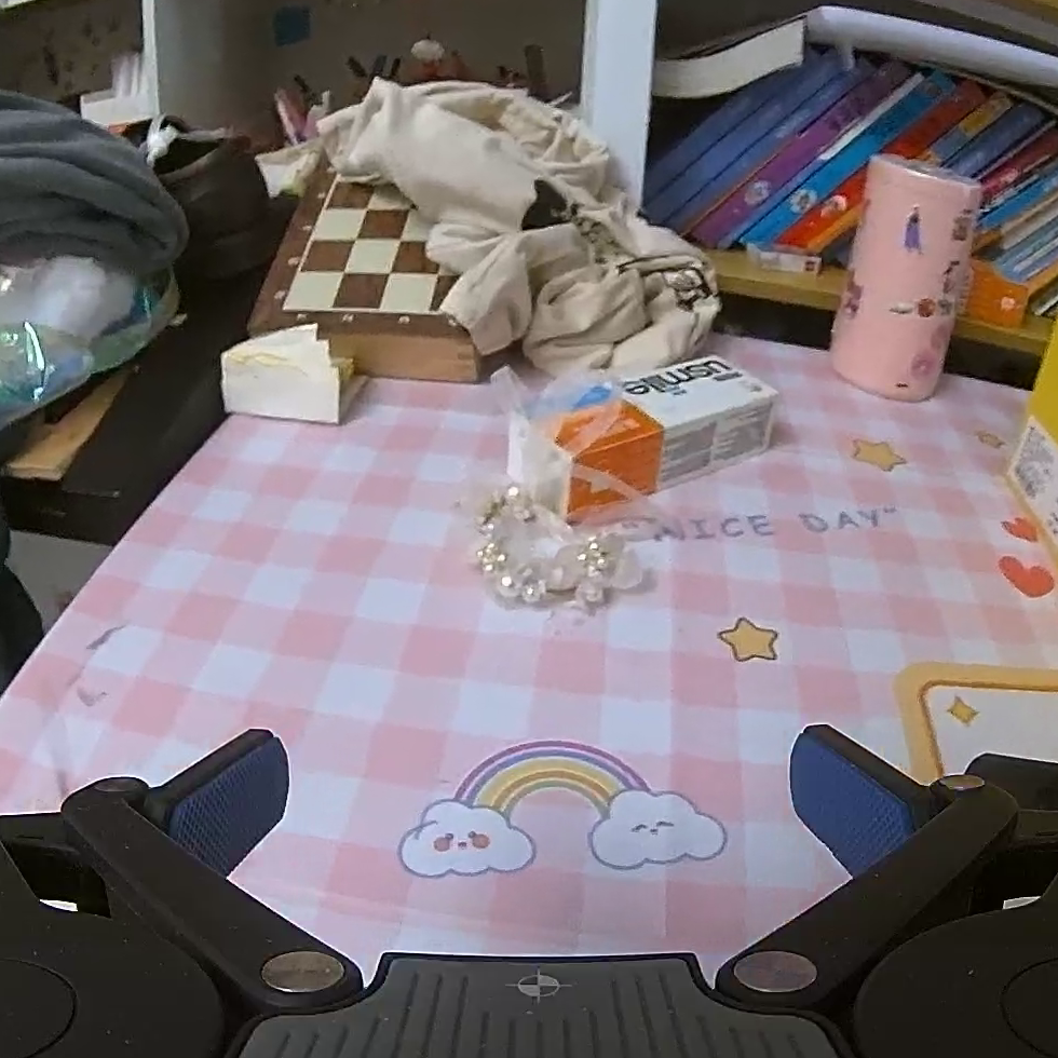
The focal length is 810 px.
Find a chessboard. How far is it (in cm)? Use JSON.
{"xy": [368, 272], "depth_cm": 49.2}
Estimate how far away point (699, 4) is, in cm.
67.1
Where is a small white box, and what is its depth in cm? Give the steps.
Pixel: (287, 375)
Edge pixels: (288, 421), (297, 326)
Size in pixels = sqrt((297 - 288)^2 + (421 - 326)^2) = 95 px
Physical size ≈ 5.6 cm
Distance = focal length * physical size / size in pixels = 810 * 5.6 / 95 = 47.7 cm
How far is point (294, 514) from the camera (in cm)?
39.0
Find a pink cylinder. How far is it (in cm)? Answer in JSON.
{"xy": [908, 288], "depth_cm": 48.8}
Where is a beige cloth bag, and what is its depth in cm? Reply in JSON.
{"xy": [541, 229], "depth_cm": 49.2}
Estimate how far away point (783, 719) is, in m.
0.301
